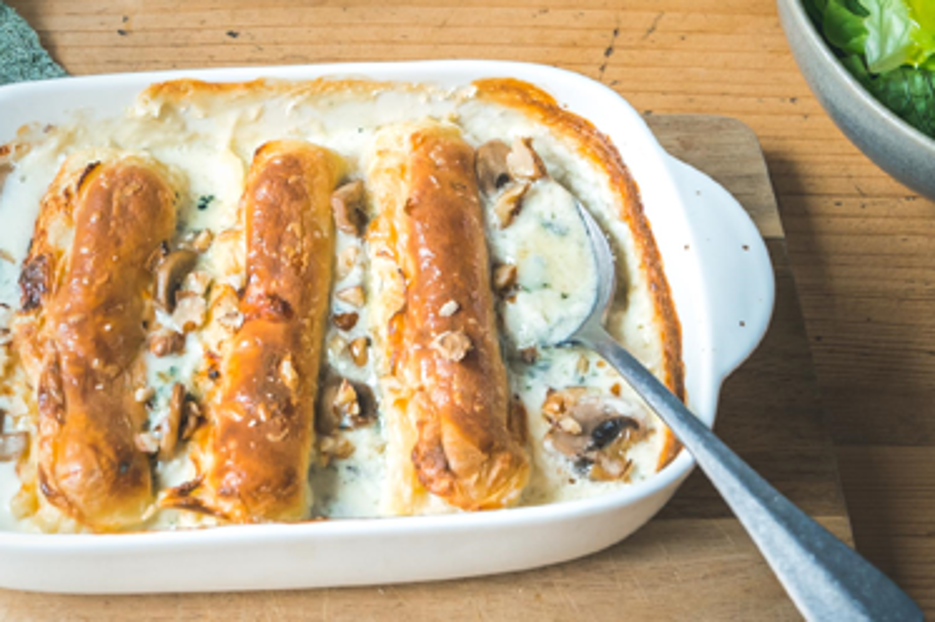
**Question:** Estimate the real-world distance between the sliced mushroom near (592, 432) and the white ceramic baking dish near (261, 550). I need it in mm.
**Answer:** 119 millimeters

**Question:** Estimate the real-world distance between the point at (99, 119) and the gratin de quenelles near (274, 314). I need it in mm.
**Answer:** 96 millimeters

**Question:** Estimate the real-world distance between the point at (36, 99) and the metal spoon near (765, 515). I need it in mm.
**Answer:** 278 millimeters

